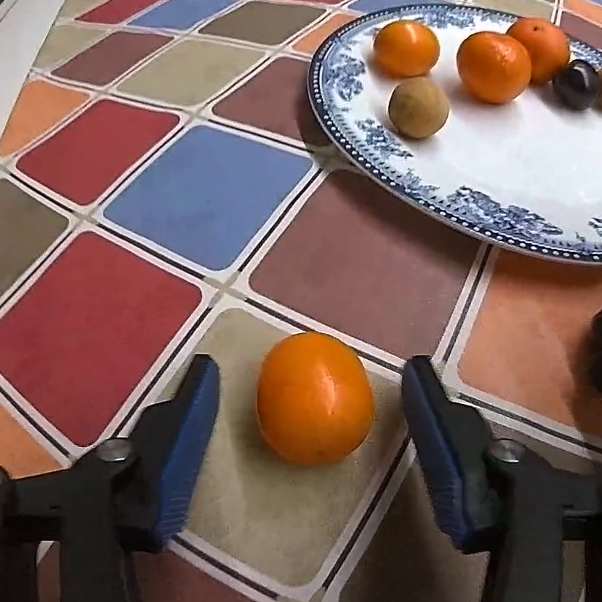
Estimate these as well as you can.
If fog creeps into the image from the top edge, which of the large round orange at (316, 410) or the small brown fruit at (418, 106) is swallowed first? the small brown fruit
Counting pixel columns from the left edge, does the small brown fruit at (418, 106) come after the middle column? yes
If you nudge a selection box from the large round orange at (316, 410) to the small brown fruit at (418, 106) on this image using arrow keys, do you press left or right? right
